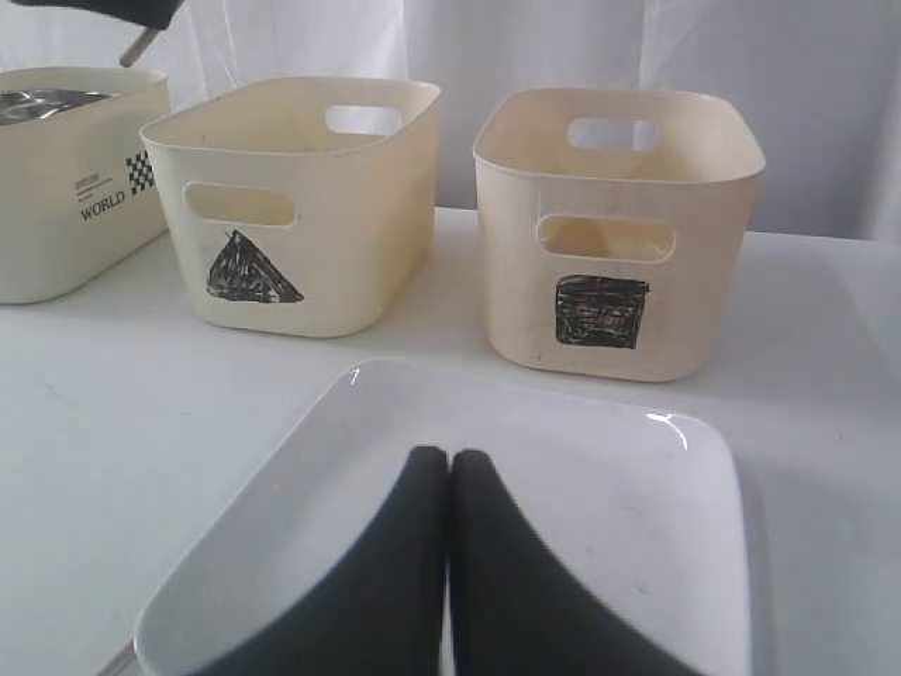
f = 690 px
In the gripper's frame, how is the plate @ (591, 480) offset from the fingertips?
Right by 3.1 in, down by 5.6 in and forward by 8.4 in
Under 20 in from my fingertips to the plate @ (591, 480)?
Yes
